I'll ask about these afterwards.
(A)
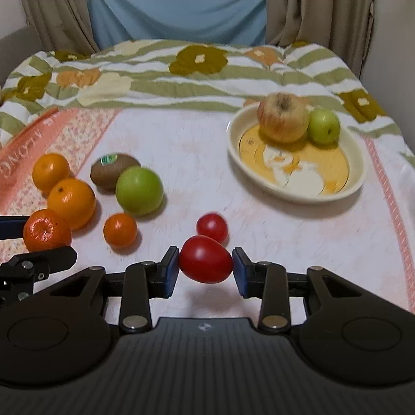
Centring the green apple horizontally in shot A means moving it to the right.
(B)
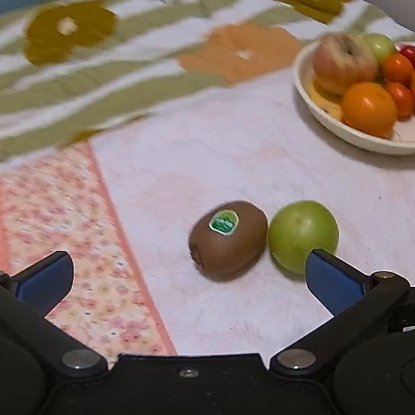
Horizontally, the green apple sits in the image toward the right.
